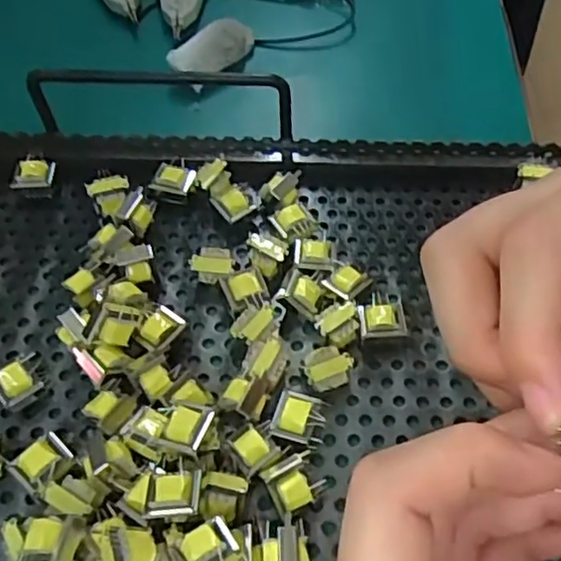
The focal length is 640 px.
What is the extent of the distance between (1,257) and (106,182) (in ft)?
0.206

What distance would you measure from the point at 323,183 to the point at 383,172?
3.3cm

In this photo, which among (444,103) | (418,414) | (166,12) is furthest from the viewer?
(444,103)

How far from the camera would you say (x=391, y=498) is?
134 mm

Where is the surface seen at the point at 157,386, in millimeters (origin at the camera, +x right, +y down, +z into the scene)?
(-50, 43, 266)

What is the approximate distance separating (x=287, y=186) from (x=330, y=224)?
0.097ft

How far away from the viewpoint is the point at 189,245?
32.6 centimetres

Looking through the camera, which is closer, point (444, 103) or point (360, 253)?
point (360, 253)

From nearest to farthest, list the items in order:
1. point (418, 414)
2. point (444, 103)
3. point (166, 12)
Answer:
point (418, 414) → point (166, 12) → point (444, 103)

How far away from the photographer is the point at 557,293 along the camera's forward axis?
146 millimetres

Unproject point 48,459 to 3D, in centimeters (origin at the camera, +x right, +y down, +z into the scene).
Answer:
(-8.8, 6.8, 25.0)

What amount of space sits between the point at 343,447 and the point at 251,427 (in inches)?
1.57

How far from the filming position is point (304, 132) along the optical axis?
2.596ft

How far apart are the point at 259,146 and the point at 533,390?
23.2 centimetres

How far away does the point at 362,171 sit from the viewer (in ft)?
1.115

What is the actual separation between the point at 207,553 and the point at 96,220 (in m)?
0.186

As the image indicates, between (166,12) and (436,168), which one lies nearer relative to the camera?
(436,168)

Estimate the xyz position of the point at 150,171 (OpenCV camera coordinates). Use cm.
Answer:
(-6.9, -5.8, 34.9)

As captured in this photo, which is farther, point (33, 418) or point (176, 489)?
point (33, 418)

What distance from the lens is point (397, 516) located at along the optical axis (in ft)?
0.437

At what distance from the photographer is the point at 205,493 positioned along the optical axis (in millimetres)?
240

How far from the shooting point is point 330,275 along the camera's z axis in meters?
0.297

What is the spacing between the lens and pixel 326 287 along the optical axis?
29.4 cm
